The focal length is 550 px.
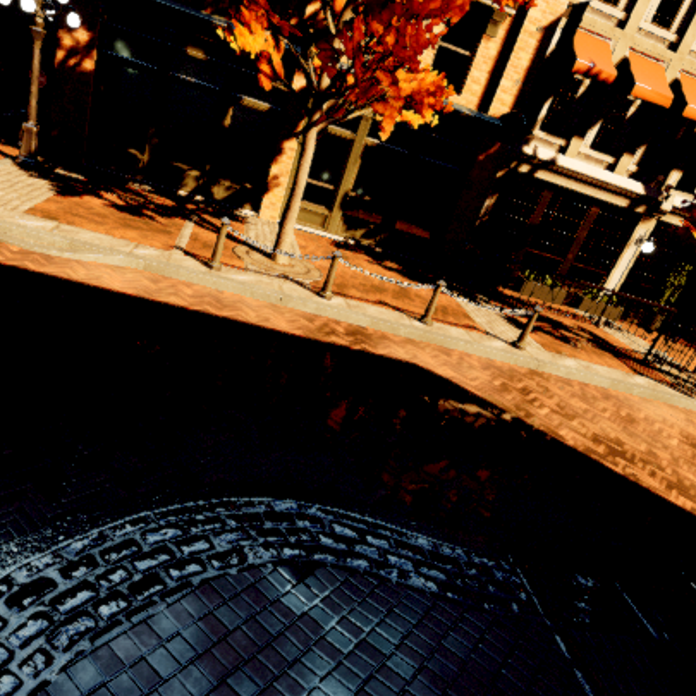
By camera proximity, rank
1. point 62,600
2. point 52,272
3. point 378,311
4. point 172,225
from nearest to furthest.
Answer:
point 62,600
point 52,272
point 378,311
point 172,225

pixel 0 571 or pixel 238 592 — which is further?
pixel 238 592

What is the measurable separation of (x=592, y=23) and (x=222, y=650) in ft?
54.0

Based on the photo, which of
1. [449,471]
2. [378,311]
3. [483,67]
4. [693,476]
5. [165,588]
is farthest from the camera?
[483,67]

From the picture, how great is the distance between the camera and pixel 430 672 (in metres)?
3.39

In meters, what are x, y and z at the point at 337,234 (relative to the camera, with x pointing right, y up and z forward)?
(-0.35, 3.06, 15.30)

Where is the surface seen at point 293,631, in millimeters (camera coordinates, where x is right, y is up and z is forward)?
(-363, -1833, 3415)

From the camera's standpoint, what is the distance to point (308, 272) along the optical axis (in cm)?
1112

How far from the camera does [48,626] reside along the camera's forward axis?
2.86 metres

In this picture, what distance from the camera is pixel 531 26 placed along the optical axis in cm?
1396

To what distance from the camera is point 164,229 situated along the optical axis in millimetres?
10679

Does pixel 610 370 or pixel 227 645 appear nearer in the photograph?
pixel 227 645

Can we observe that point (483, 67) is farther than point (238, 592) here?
Yes

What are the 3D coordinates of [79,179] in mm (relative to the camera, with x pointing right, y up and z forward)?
(-5999, 3726, 12087)

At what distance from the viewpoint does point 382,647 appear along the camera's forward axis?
350cm

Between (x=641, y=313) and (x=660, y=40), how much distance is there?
25.0 feet

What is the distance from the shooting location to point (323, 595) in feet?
12.4

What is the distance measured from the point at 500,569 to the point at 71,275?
656 cm

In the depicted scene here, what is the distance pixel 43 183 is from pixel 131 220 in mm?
2173

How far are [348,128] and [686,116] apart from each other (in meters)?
8.55

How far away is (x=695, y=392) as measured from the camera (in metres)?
12.4

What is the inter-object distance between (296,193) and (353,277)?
7.73ft

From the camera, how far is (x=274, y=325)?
8283 mm
